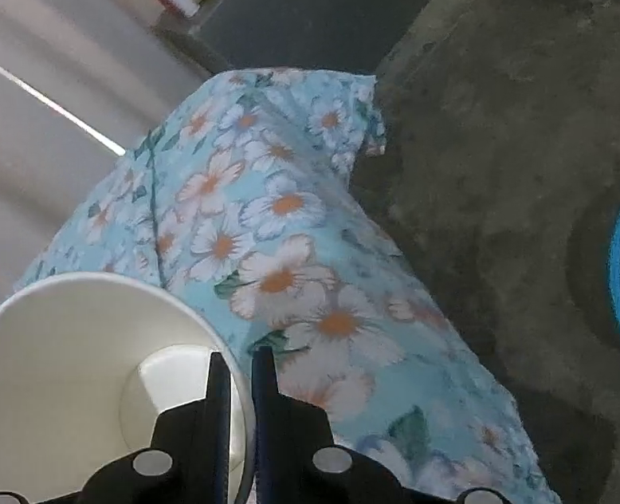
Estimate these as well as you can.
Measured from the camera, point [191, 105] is 501 mm away.
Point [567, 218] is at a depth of 686 mm.
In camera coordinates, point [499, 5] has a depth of 963 mm.
